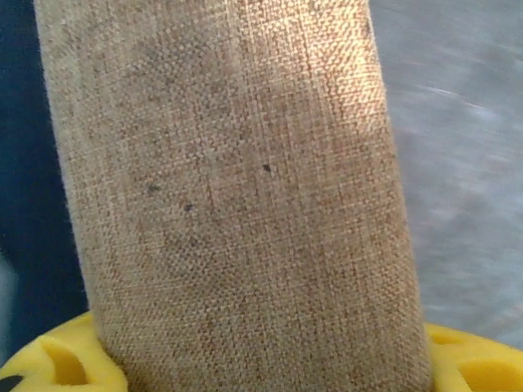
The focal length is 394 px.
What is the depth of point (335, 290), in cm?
6.2
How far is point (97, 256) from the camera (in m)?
0.07
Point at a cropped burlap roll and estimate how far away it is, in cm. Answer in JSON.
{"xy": [231, 182], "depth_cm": 6.3}
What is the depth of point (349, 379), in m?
0.06
